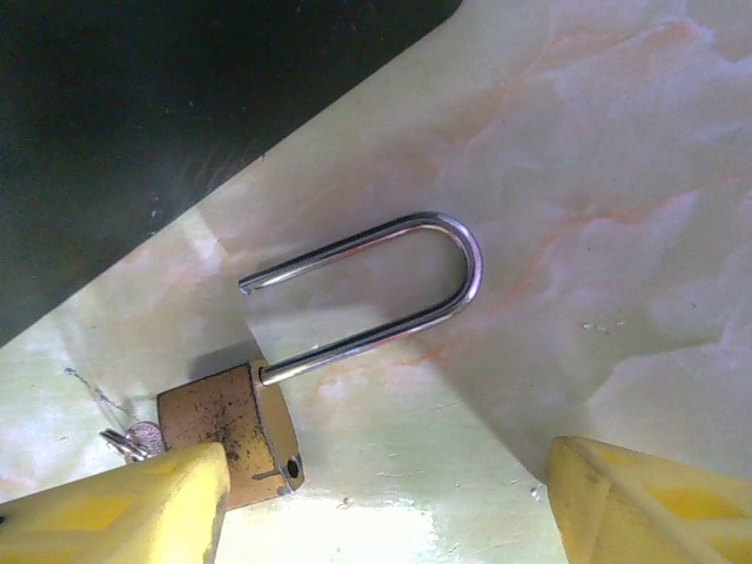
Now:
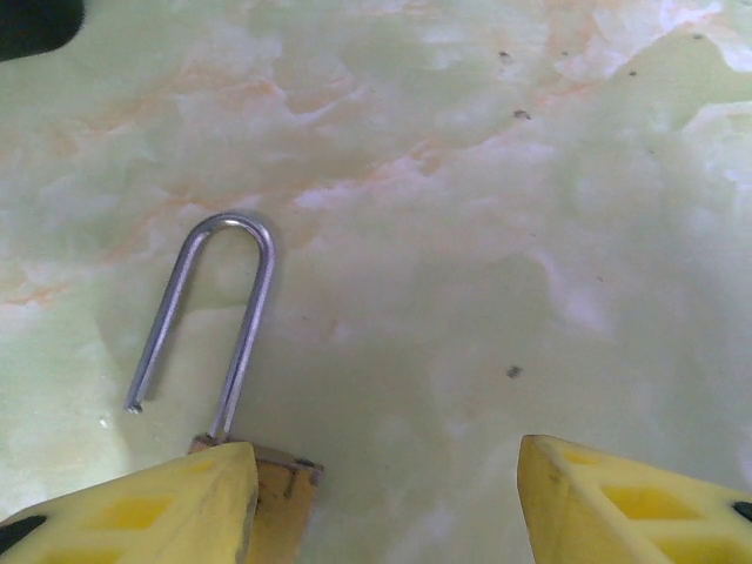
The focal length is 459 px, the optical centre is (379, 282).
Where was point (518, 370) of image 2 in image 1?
out of view
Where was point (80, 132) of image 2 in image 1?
[435, 147]
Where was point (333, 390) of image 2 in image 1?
out of view
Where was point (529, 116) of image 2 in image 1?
out of view
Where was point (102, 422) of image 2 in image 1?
[535, 494]
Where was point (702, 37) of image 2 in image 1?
out of view
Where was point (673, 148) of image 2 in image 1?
out of view
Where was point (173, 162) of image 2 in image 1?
[562, 167]
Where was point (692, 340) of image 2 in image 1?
out of view
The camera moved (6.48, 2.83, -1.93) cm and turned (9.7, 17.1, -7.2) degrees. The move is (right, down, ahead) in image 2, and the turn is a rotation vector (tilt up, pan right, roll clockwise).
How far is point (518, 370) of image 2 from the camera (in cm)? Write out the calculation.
Match in image 1: out of view, so can't triangulate
Estimated depth: about 11.8 cm
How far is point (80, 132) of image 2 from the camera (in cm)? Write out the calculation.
Match in image 1: (435, 147)
Lens distortion: small
Corrected for the turn = (435, 147) rotated by (-9.7, -17.1, 7.2) degrees = (309, 227)
Shift in x = 309 - 80 = 229 px
Pixels from centre = 309 - 379 = -70 px
Depth = (focal length * move right - pixels from centre * move ahead) / shift = (459 * 6.48 - (-70) * (-1.93)) / 229 = (2974.32 - 135.1) / 229 = 2839.22 / 229 = 12.4 cm
